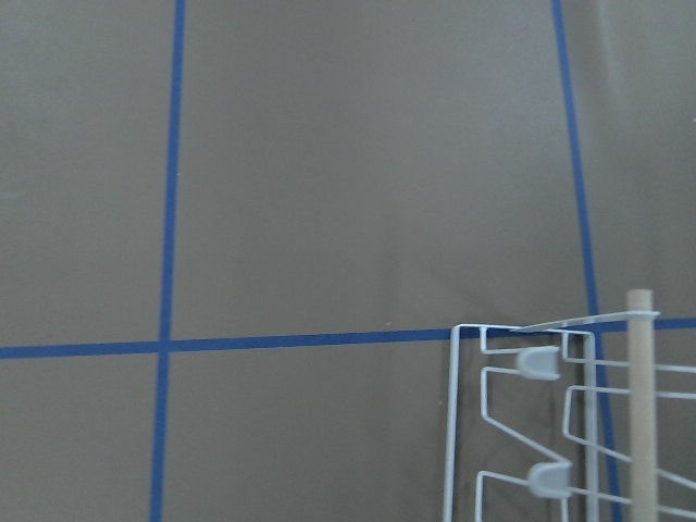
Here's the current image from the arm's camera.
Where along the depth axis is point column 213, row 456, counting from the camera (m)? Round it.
0.44 meters.

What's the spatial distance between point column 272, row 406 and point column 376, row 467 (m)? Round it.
0.11 meters.

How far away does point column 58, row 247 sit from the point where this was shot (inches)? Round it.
18 inches.

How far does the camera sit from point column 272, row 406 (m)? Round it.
0.45 meters.

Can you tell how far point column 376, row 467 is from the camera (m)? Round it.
0.45 meters.

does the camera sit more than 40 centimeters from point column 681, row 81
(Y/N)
Y.

